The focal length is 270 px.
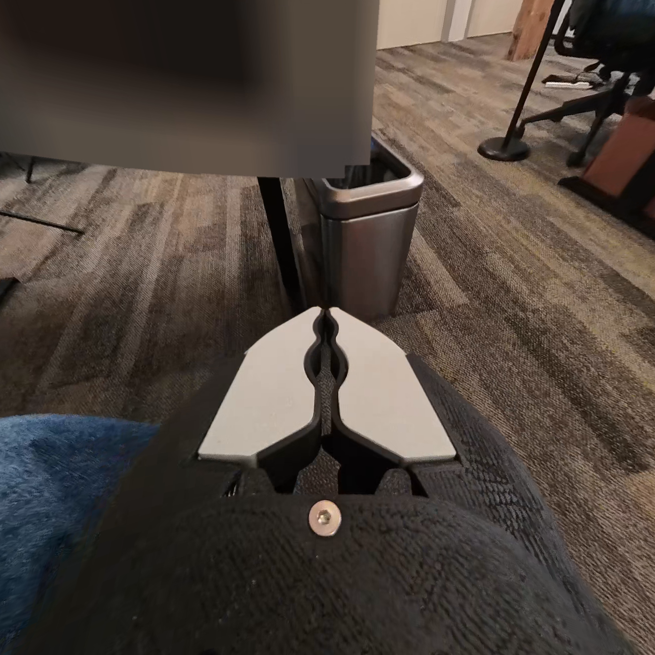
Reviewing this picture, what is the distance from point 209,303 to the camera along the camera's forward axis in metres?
0.90

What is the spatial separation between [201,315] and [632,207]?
1.57 m

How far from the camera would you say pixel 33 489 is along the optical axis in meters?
0.14

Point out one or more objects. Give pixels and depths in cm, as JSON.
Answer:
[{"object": "office chair", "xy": [602, 96], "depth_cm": 129.9}]

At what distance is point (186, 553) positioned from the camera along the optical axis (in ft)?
0.15

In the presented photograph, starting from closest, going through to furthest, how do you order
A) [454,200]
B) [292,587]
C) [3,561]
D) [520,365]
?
1. [292,587]
2. [3,561]
3. [520,365]
4. [454,200]

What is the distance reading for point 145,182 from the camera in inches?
59.10

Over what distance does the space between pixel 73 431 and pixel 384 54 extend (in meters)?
4.43

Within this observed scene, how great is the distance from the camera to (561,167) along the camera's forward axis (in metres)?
1.30

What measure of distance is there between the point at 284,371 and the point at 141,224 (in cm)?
148.1

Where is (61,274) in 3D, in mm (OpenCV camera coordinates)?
(-1013, -200, 1045)

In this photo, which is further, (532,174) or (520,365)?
(532,174)

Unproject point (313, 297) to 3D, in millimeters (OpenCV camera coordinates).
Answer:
(-47, -98, 891)

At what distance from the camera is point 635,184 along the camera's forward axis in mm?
978

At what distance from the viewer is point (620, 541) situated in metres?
0.49

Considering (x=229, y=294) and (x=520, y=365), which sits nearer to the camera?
(x=520, y=365)

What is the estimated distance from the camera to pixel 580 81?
200.3cm

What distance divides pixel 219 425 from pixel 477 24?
5210 millimetres
